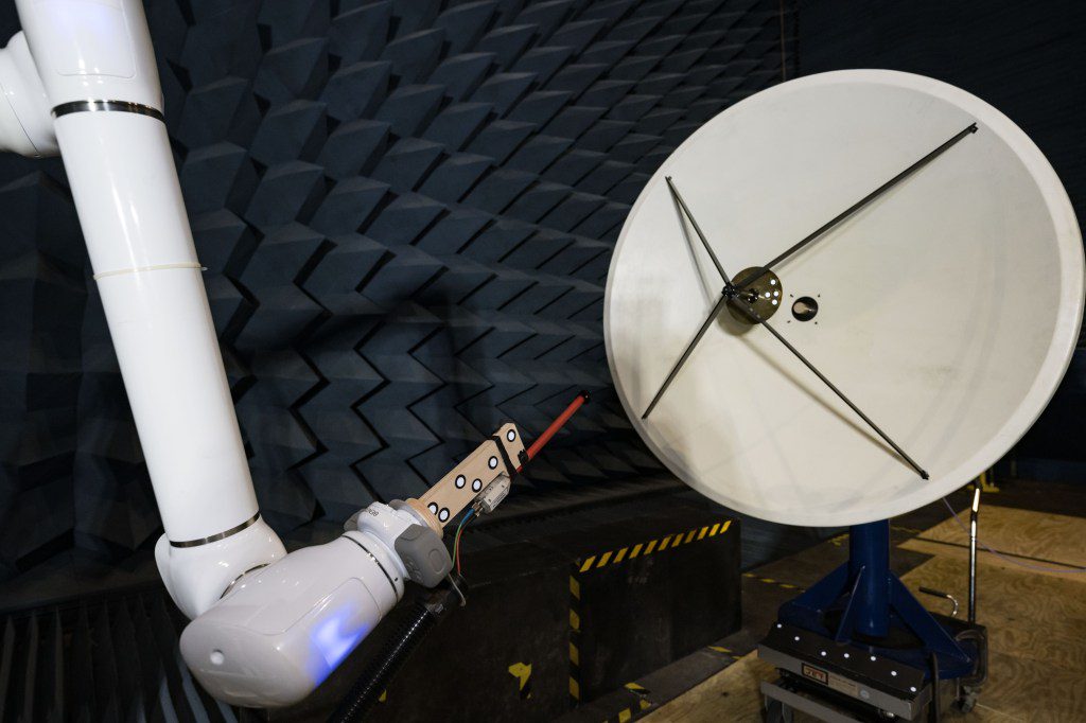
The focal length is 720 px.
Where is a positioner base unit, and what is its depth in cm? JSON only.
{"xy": [856, 679], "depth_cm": 161.8}
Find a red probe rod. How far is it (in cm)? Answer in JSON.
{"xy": [555, 425], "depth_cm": 126.5}
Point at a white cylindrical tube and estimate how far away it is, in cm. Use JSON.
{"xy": [160, 317], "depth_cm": 89.6}
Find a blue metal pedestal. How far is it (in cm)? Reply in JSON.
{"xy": [877, 609], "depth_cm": 171.8}
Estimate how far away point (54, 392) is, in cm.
173.5
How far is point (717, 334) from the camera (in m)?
1.647
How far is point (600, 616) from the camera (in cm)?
202.8
